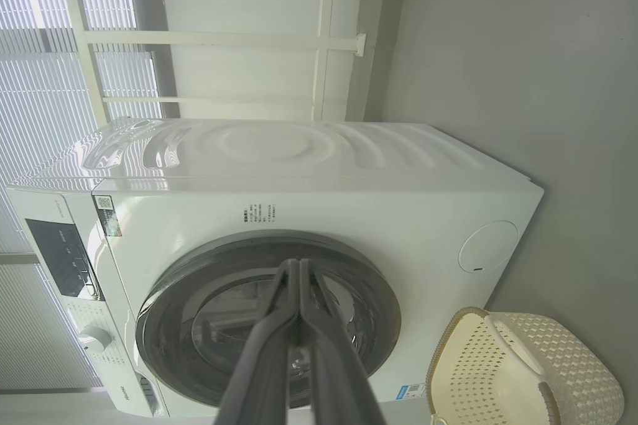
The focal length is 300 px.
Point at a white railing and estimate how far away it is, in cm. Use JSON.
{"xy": [323, 43], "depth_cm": 103.4}
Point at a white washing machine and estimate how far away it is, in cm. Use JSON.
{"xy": [168, 212], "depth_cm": 42.6}
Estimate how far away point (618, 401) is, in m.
0.35
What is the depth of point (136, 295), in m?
0.50
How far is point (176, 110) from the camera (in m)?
1.13
